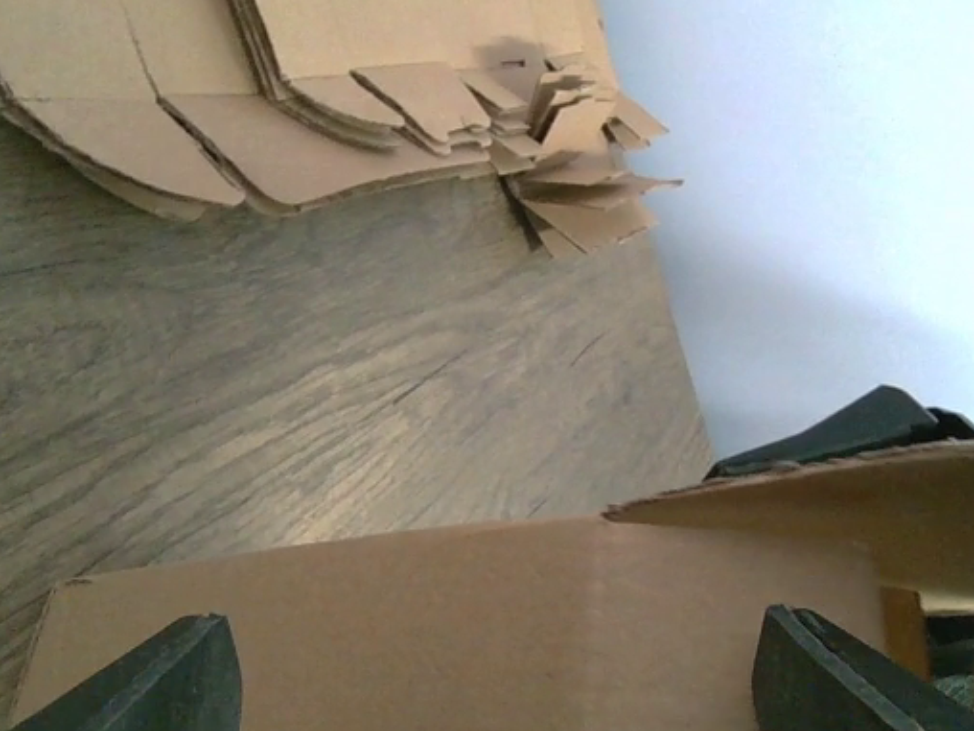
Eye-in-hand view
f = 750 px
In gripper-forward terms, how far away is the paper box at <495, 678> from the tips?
1.0 centimeters

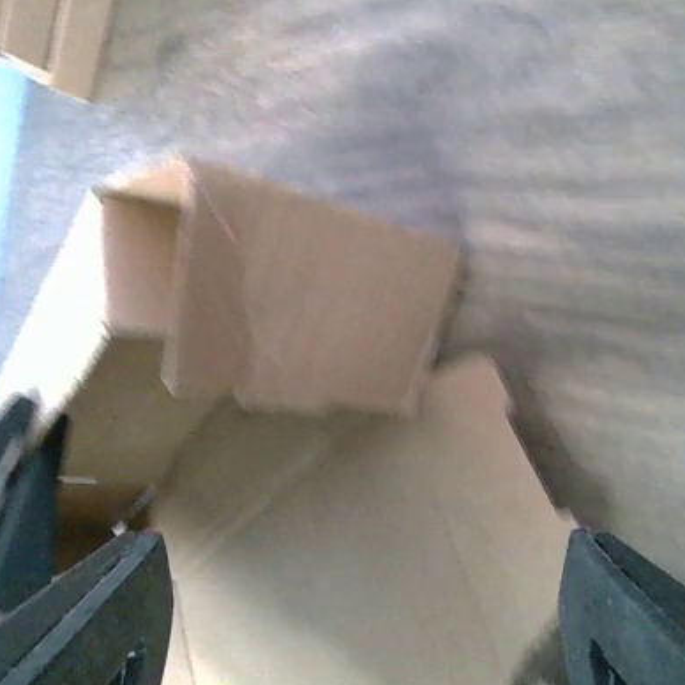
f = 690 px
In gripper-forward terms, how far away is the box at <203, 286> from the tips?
7.3 centimeters

